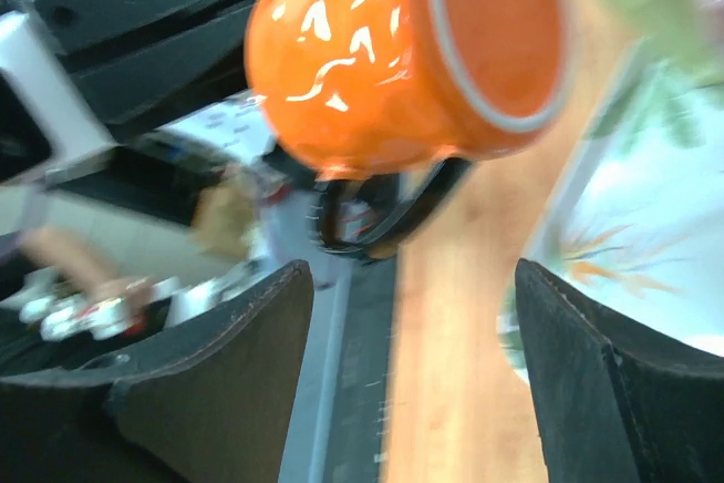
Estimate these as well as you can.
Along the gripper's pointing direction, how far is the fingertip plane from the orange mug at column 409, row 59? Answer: 3.1 centimeters
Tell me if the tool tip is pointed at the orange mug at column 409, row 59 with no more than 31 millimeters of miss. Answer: nope
